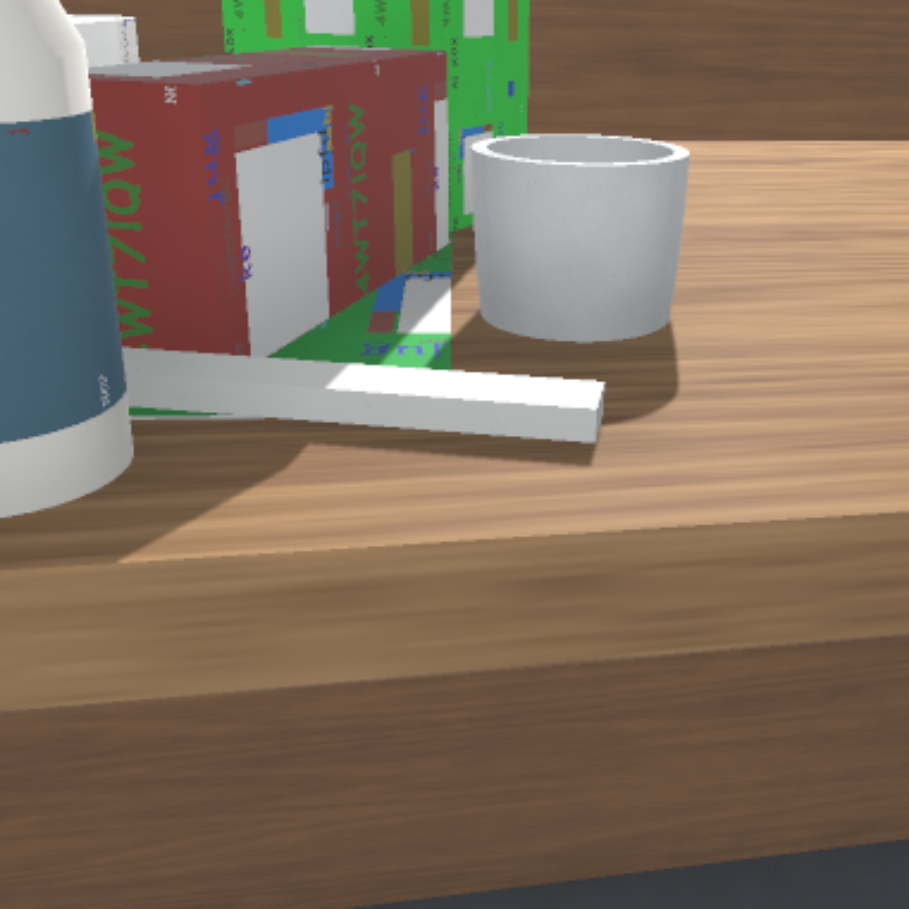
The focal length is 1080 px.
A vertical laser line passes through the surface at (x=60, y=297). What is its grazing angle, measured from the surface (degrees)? 0 deg.
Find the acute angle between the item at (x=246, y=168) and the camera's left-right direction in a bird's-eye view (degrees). 71 deg.
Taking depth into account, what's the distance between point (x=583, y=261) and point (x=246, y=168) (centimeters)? 9.3 centimeters.
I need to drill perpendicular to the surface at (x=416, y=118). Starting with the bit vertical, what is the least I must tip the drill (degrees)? 90 deg.
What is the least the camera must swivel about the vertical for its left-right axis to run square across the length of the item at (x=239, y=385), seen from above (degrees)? 77 deg.
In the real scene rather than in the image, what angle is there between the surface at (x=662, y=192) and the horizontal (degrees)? 88 deg.
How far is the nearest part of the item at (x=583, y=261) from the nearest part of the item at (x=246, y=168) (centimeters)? 3.5 centimeters.
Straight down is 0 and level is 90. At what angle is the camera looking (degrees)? 66 deg.
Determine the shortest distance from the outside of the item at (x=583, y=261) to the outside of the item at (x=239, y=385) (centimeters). 5.5 centimeters.
